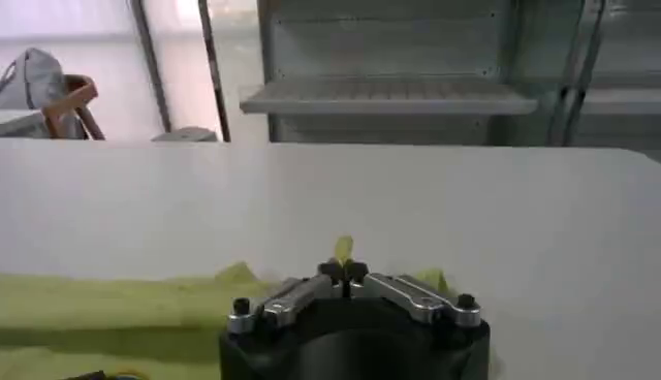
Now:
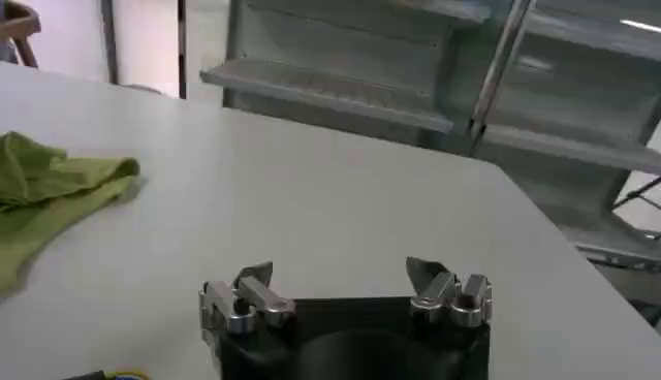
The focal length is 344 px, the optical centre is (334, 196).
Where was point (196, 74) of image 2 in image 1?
[237, 107]
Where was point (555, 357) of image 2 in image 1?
out of view
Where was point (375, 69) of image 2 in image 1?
[426, 58]
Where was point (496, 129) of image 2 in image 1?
[597, 95]
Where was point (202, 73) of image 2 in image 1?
[242, 104]
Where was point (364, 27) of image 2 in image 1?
[405, 14]
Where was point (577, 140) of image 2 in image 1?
out of view
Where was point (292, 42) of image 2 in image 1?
[330, 50]
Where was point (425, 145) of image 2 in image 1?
[499, 132]
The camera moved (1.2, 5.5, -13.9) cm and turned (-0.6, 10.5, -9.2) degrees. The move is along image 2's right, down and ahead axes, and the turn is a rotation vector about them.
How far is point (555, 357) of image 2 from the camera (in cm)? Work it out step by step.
Same point in image 1: out of view, so can't triangulate
Depth: about 27.7 cm
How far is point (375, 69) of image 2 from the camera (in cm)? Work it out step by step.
Same point in image 1: (426, 58)
Lens distortion: small
Without the rotation = (426, 58) rotated by (0.6, -10.5, 9.2) degrees = (382, 70)
Shift in x = 382 - 375 = 7 px, too small to triangulate
Depth: about 146.3 cm
